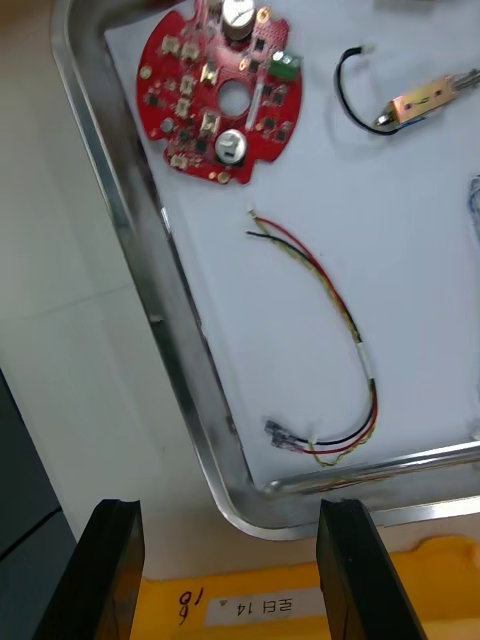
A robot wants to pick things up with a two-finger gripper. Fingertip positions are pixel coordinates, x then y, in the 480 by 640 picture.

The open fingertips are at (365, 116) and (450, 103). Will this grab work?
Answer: No

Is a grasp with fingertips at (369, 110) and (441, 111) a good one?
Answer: No

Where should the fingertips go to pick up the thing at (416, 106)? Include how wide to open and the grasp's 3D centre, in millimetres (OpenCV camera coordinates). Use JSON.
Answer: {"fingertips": [[395, 68], [418, 149]], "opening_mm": 43, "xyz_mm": [94, -112, 208]}

